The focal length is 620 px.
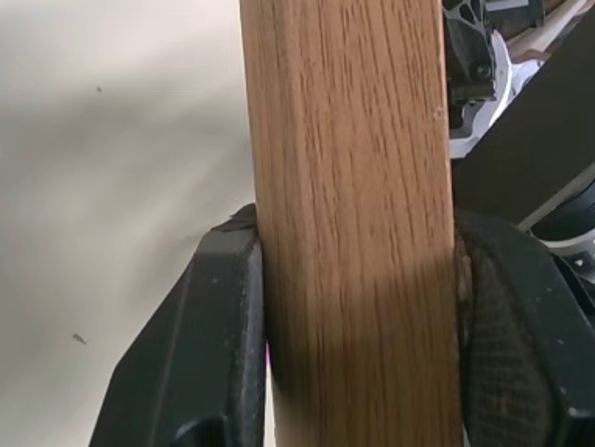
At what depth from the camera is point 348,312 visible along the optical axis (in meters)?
0.079

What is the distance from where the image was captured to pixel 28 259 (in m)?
0.245

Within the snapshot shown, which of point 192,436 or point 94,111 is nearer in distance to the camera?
point 192,436

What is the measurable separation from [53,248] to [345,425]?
0.206m

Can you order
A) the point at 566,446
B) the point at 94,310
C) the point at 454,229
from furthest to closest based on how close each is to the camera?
the point at 94,310 → the point at 454,229 → the point at 566,446

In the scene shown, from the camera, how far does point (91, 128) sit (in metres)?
0.295

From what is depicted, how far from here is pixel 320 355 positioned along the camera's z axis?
0.079m

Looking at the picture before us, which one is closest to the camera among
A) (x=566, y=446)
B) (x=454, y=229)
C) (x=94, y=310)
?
(x=566, y=446)

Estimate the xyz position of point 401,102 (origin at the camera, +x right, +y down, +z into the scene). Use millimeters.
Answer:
(13, -16, 78)

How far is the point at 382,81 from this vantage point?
78 mm

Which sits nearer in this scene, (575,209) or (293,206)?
(293,206)

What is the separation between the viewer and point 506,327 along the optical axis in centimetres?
6.9

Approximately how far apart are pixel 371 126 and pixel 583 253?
0.298 metres

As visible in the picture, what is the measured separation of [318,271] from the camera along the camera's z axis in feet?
0.254

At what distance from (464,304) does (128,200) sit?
0.791 feet

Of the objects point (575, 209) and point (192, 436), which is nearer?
point (192, 436)

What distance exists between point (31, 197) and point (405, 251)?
8.50 inches

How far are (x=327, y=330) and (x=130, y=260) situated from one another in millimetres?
223

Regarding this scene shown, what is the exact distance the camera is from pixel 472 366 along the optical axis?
0.267 ft

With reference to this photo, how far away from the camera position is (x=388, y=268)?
0.257ft

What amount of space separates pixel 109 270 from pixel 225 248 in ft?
0.675

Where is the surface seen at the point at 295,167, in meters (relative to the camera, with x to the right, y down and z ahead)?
(0.000, -0.007, 0.077)

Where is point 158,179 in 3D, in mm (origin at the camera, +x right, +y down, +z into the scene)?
(-72, -23, 317)
